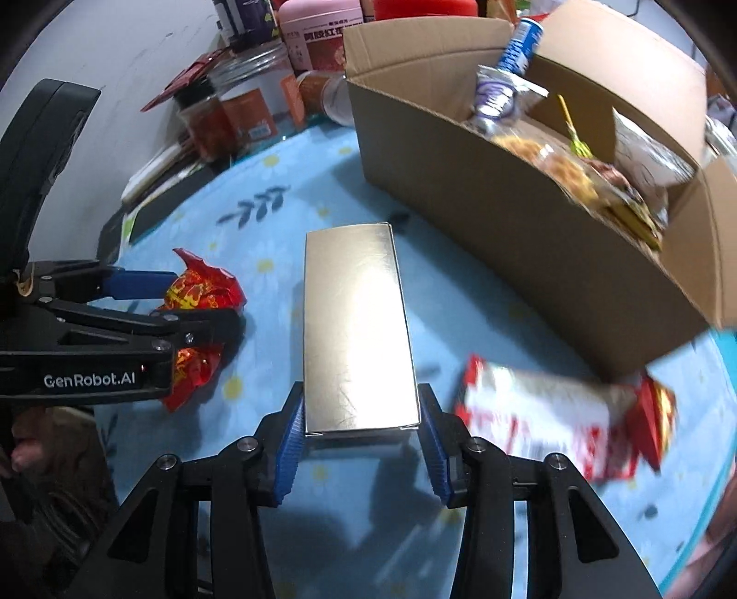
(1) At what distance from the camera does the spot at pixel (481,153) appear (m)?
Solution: 0.098 meters
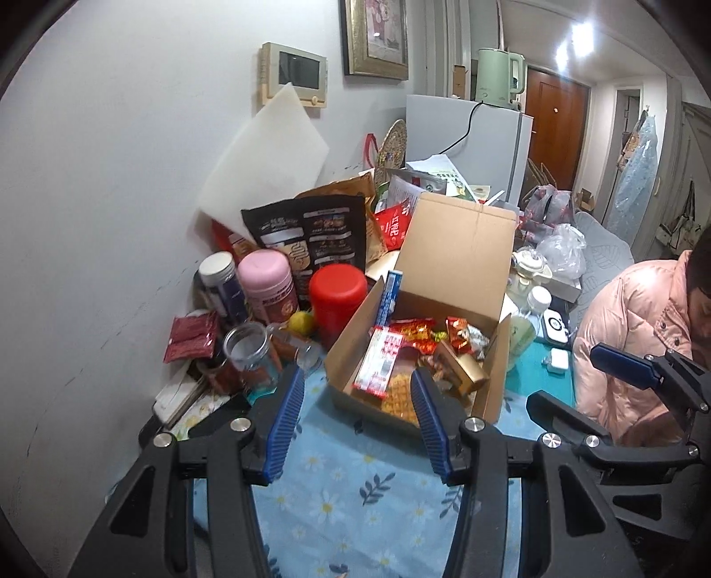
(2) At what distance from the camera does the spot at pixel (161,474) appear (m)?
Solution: 0.050 meters
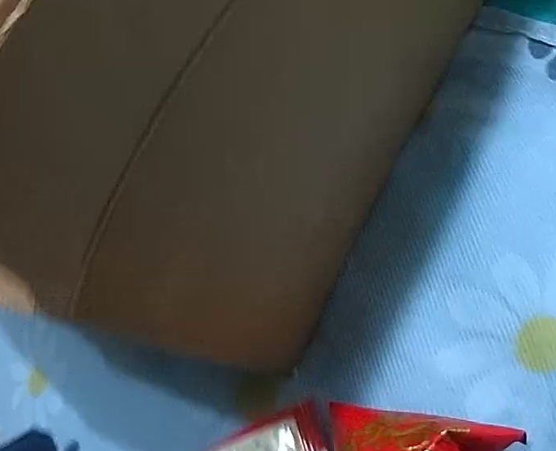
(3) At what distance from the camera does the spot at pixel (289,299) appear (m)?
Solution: 0.133 meters
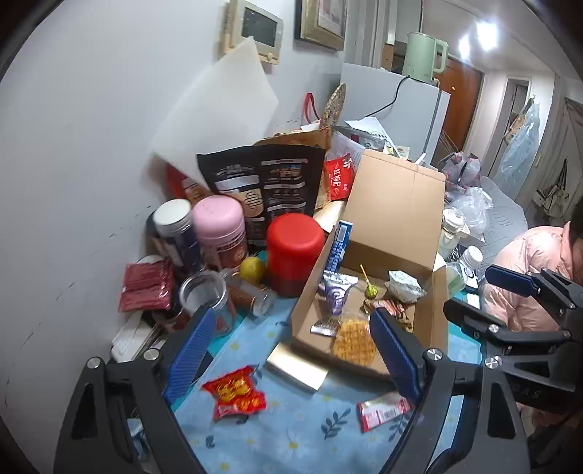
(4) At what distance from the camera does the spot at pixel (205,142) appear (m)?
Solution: 0.387 meters
